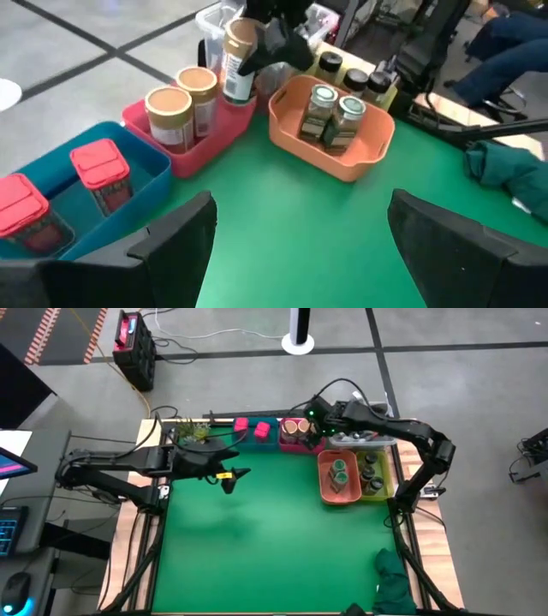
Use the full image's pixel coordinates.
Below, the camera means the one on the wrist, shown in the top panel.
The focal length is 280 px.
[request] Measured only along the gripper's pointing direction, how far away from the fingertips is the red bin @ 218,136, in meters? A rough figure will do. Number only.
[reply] 0.33
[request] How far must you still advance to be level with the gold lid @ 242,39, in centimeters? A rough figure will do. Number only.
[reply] 28
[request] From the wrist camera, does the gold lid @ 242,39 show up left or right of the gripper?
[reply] left
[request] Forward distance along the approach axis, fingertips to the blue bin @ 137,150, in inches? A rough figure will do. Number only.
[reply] 11
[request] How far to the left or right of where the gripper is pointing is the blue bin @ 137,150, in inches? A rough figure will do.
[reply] 8 to the left
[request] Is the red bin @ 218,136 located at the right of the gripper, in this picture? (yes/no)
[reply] no
